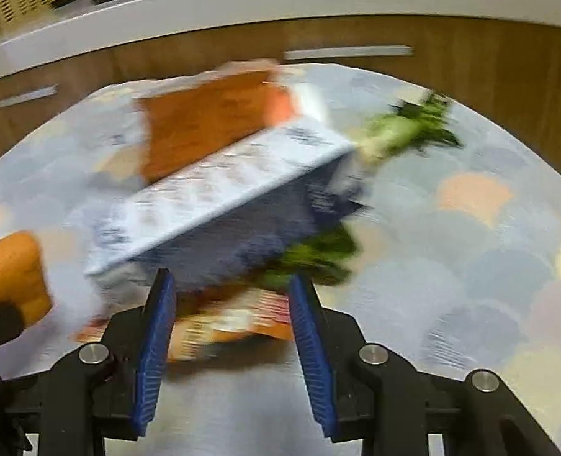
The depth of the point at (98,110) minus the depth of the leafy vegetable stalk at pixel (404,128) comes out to 11.4 centimeters.
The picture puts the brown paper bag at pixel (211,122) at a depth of 19.0 centimeters.
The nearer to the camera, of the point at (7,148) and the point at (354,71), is the point at (354,71).
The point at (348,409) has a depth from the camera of 6.8 centimeters.
